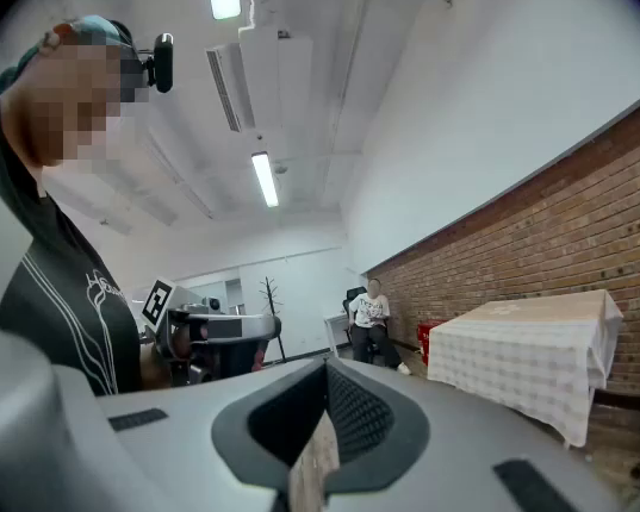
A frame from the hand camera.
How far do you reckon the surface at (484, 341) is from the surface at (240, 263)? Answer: 4.06 meters
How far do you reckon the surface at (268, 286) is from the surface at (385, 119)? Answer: 3.38 meters
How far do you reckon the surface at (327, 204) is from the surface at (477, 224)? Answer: 3.28 meters
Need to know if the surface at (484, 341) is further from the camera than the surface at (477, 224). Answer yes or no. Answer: no
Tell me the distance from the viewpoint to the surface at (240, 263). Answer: 3.77 meters
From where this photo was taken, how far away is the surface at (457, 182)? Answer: 1.19 meters
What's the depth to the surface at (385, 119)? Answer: 1.90 meters
